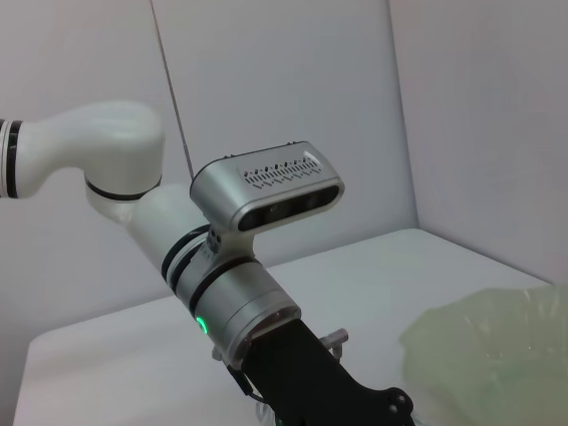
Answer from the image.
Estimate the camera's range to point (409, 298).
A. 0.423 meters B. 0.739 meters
B

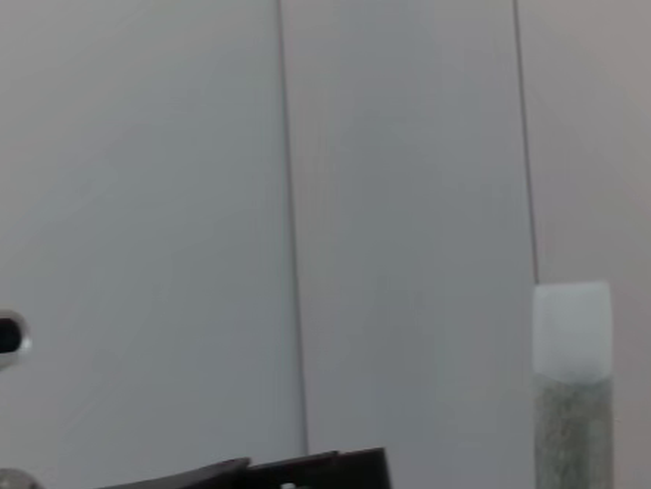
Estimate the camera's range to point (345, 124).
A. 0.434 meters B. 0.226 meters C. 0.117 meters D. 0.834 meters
D

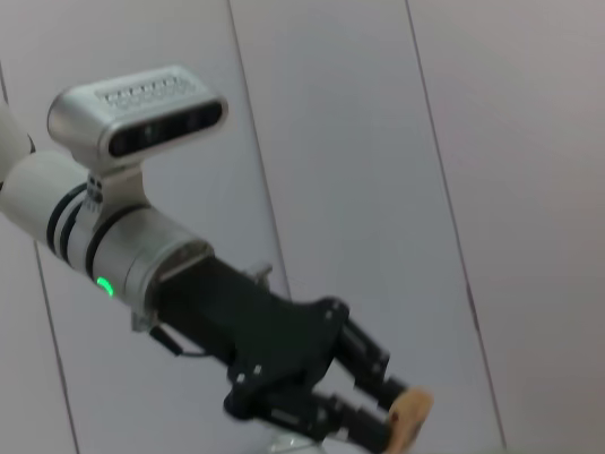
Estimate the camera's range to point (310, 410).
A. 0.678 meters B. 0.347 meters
B

